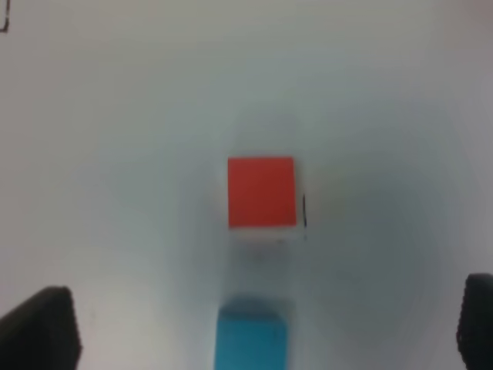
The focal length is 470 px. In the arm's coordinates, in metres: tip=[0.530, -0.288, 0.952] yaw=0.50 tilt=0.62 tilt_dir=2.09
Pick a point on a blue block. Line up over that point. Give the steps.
Blue block: pixel (252, 338)
Going straight down, the gripper lands at: (246, 297)
Error right in the image ≈ 0.002 m
Error up in the image ≈ -0.022 m
Image right, in the arm's axes = (cos(yaw), sin(yaw)) = (cos(0.50), sin(0.50)) = (0.878, 0.479)
Image up, in the arm's axes = (-sin(yaw), cos(yaw)) = (-0.479, 0.878)
Move = error right * image right + error up * image up = 0.002 * (0.878, 0.479) + (-0.022) * (-0.479, 0.878) = (0.012, -0.018) m
Goal = tip + move = (0.530, -0.288) + (0.012, -0.018) = (0.542, -0.306) m
Length of the move = sqrt(0.012^2 + (-0.018)^2) = 0.022 m
Lined up before moving (within 0.02 m)? 0.022 >= 0.02, so no
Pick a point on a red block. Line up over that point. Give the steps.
Red block: pixel (263, 193)
Going straight down, the gripper lands at: (246, 297)
Error right in the image ≈ 0.008 m
Error up in the image ≈ 0.059 m
Image right, in the arm's axes = (cos(yaw), sin(yaw)) = (cos(0.50), sin(0.50)) = (0.878, 0.479)
Image up, in the arm's axes = (-sin(yaw), cos(yaw)) = (-0.479, 0.878)
Move = error right * image right + error up * image up = 0.008 * (0.878, 0.479) + 0.059 * (-0.479, 0.878) = (-0.021, 0.056) m
Goal = tip + move = (0.530, -0.288) + (-0.021, 0.056) = (0.509, -0.232) m
Length of the move = sqrt((-0.021)^2 + 0.056^2) = 0.060 m
Lined up before moving (within 0.02 m)? 0.060 >= 0.02, so no
